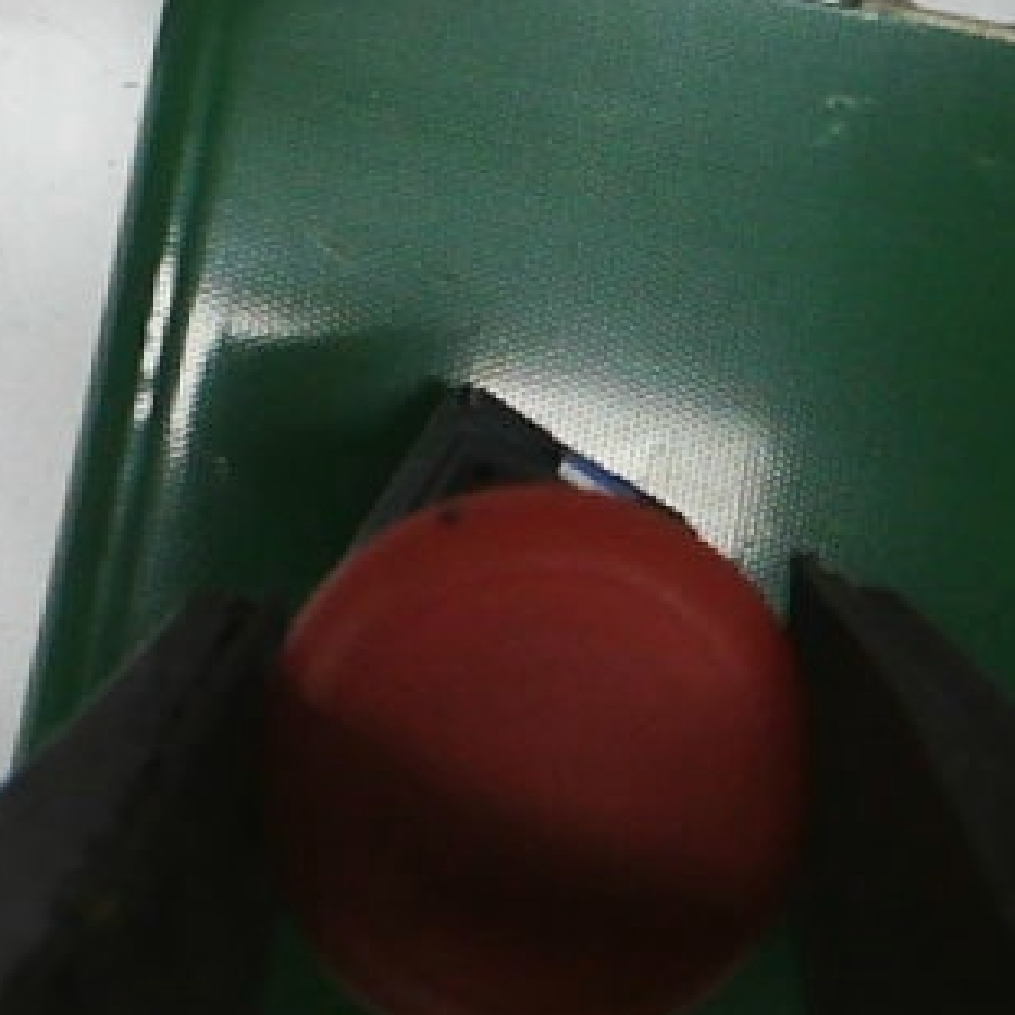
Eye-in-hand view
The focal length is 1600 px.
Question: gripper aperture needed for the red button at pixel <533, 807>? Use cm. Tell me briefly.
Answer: About 4.0 centimeters, judging by the image.

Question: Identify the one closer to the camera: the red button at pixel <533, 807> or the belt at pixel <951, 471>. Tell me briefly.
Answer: The red button is closer to the camera.

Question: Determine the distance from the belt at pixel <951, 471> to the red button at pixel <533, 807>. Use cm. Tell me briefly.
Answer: Just about 9.6 centimeters.

